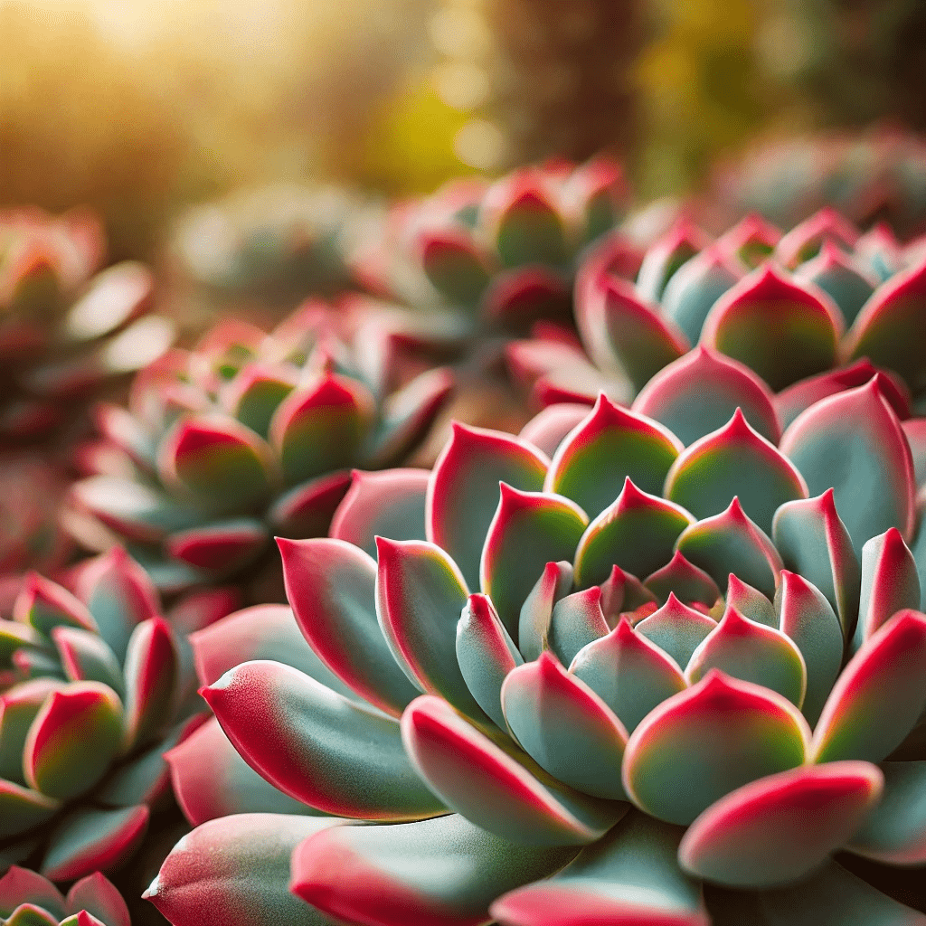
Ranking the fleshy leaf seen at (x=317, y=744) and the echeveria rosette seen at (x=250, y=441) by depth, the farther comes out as the echeveria rosette.
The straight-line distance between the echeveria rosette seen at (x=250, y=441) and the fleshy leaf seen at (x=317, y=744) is 0.11 m.
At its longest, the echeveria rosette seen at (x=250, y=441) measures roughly 0.10 m.
